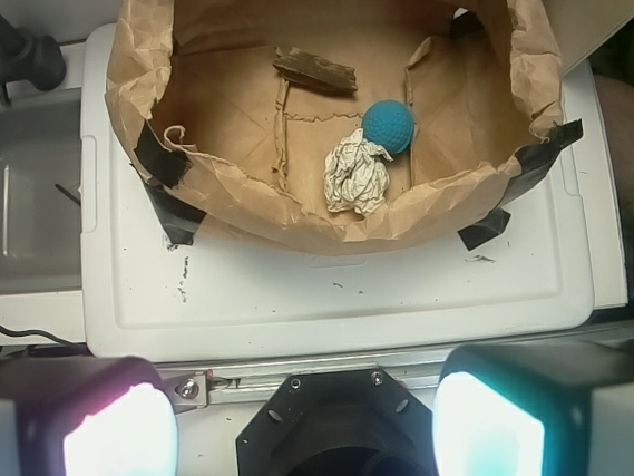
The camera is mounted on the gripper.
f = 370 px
Question: Is there a white paper in view? (yes/no)
Answer: yes

Question: From this vantage point, how far off is the point at column 354, row 46? Answer in millimetres. A rough figure will do. Reply in plain English.
Answer: The camera depth at the point at column 354, row 46 is 309 mm.

Question: Is there a white lid in this image? (yes/no)
Answer: yes

Question: Where in the image do you see a ball, and how far from the camera (in millimetres)?
Answer: column 388, row 127, 268 mm

